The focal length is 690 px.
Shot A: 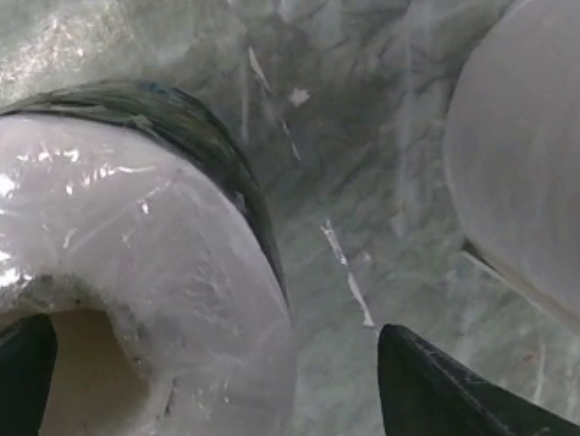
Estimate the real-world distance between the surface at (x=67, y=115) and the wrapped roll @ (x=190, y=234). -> 32 mm
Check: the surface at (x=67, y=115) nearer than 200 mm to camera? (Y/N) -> Y
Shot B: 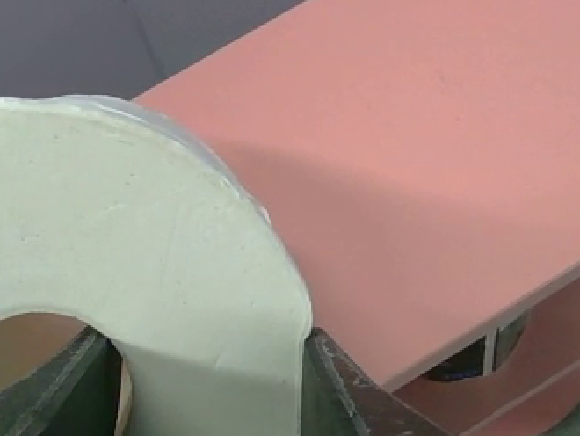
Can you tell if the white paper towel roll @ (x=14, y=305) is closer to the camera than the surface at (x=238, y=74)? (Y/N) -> Y
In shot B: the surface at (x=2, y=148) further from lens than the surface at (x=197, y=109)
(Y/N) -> N
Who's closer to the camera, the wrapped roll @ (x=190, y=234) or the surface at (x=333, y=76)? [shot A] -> The wrapped roll @ (x=190, y=234)
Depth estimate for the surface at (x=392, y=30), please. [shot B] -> 321 mm
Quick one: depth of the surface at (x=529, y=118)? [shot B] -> 284 mm
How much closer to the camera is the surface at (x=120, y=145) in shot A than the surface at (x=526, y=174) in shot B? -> 147 mm
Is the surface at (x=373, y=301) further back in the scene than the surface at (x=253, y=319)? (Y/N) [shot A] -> Y
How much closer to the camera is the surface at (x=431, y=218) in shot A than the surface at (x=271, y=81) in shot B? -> 73 mm
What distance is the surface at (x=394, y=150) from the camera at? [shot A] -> 237 mm
